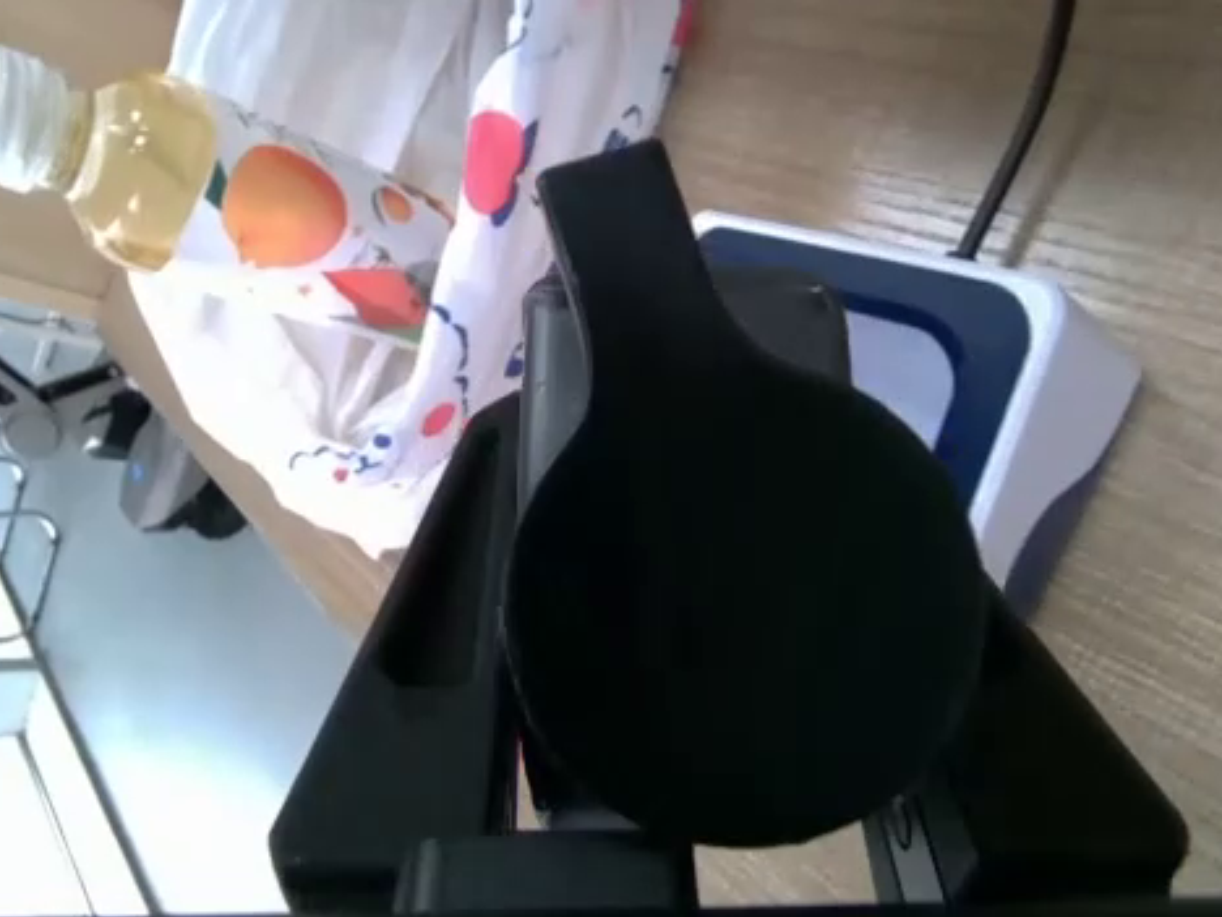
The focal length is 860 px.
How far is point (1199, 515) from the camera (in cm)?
18.7
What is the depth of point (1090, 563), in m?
0.199
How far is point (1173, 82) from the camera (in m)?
0.208
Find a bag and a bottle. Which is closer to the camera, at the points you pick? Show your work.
Bag: pixel (335, 406), depth ~ 39.4 cm
Bottle: pixel (212, 199), depth ~ 27.6 cm
Comparison: 27.6 < 39.4
Answer: bottle
